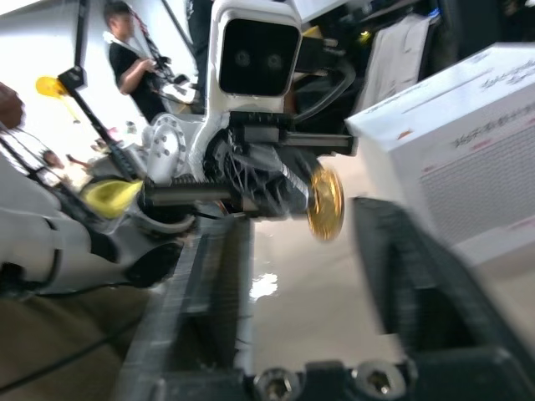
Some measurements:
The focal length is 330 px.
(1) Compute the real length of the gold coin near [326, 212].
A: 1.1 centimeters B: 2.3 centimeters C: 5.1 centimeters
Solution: B
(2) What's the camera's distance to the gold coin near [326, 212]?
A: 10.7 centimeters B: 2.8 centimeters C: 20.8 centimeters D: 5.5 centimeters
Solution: A
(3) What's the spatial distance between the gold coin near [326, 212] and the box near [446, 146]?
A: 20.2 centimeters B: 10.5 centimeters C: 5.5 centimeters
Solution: A
